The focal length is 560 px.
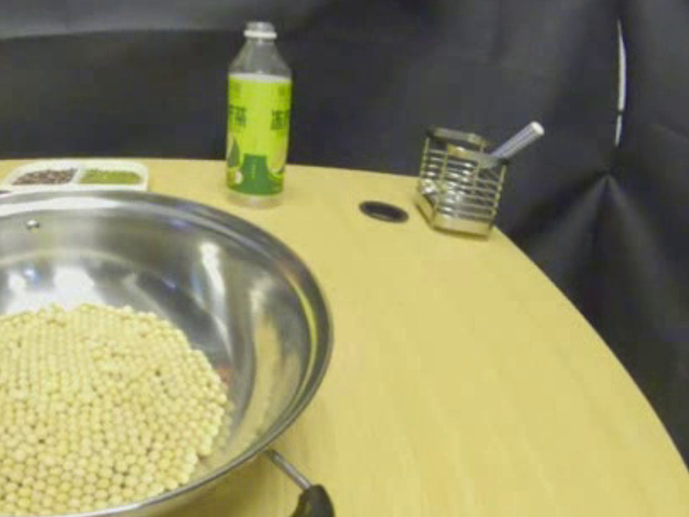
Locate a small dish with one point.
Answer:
(75, 174)

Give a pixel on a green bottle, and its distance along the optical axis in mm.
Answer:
(257, 116), 528 mm

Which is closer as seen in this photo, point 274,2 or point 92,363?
point 92,363

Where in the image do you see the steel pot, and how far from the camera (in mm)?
[50, 278], 315 mm

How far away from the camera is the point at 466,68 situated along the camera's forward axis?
86.5 centimetres

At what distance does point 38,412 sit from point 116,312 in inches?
4.09

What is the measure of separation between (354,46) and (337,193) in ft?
1.034

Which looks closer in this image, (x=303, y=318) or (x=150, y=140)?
(x=303, y=318)

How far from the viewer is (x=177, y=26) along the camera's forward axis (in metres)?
0.722

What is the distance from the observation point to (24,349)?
263 mm

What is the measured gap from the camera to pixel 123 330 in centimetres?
30.1

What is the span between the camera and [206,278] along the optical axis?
324 mm

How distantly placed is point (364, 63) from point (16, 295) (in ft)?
2.273

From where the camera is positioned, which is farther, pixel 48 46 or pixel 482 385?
pixel 48 46

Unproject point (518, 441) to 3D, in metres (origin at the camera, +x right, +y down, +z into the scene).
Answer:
(0.121, 0.116, 0.320)

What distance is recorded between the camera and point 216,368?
289 mm

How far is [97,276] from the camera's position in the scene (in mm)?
328

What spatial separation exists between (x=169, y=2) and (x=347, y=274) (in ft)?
1.780

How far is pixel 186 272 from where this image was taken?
33.0 cm

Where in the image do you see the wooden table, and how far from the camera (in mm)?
(509, 516), 262 mm

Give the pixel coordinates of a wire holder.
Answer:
(461, 179)

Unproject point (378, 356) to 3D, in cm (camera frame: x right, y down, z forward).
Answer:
(2.5, 7.2, 37.0)
